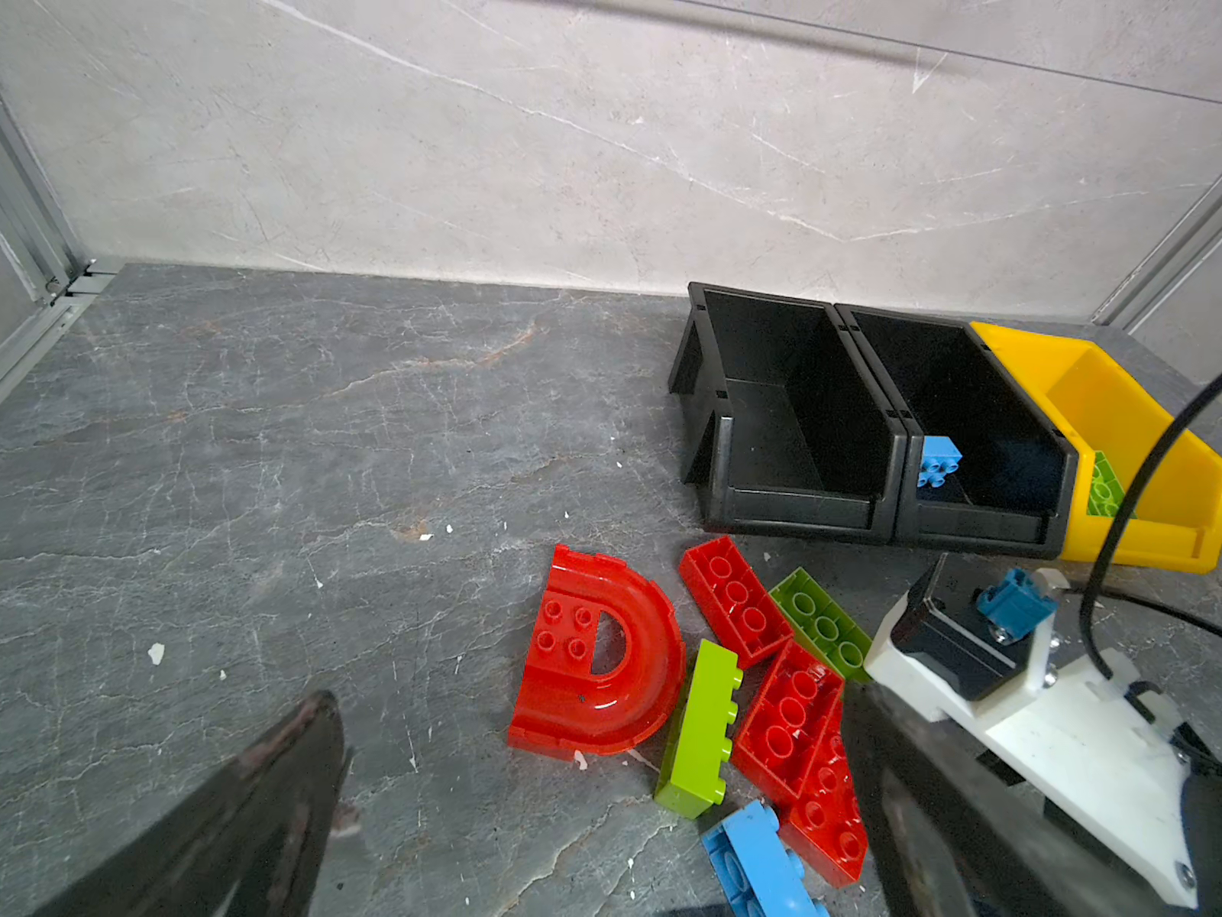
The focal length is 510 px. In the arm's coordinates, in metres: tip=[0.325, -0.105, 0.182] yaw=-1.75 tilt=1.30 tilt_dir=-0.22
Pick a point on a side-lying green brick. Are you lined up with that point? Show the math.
Side-lying green brick: at (699, 730)
Spot straight below the gripper: (539, 902)
Offset right in the picture ≈ 0.065 m
Offset up in the picture ≈ 0.050 m
Picture right, in the arm's axes = (cos(yaw), sin(yaw)) = (cos(-1.75), sin(-1.75)) = (-0.178, -0.984)
Picture up, in the arm's axes = (-sin(yaw), cos(yaw)) = (0.984, -0.178)
Move = offset right × picture right + offset up × picture up = 0.065 × (-0.178, -0.984) + 0.050 × (0.984, -0.178) = (0.038, -0.073) m
Goal = tip + move = (0.325, -0.105) + (0.038, -0.073) = (0.363, -0.178) m
Length of the move = √(0.038² + (-0.073)²) = 0.082 m
Lined up (within 0.02 m)? 0.082 ≥ 0.02, so no
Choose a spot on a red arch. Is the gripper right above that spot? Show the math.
Red arch: at (596, 659)
Spot straight below the gripper: (539, 902)
Offset right in the picture ≈ 0.022 m
Offset up in the picture ≈ 0.090 m
Picture right, in the arm's axes = (cos(yaw), sin(yaw)) = (cos(-1.75), sin(-1.75)) = (-0.178, -0.984)
Picture up, in the arm's axes = (-sin(yaw), cos(yaw)) = (0.984, -0.178)
Move = offset right × picture right + offset up × picture up = 0.022 × (-0.178, -0.984) + 0.090 × (0.984, -0.178) = (0.085, -0.038) m
Goal = tip + move = (0.325, -0.105) + (0.085, -0.038) = (0.410, -0.143) m
Length of the move = √(0.085² + (-0.038)²) = 0.093 m
Lined up (within 0.02 m)? 0.093 ≥ 0.02, so no
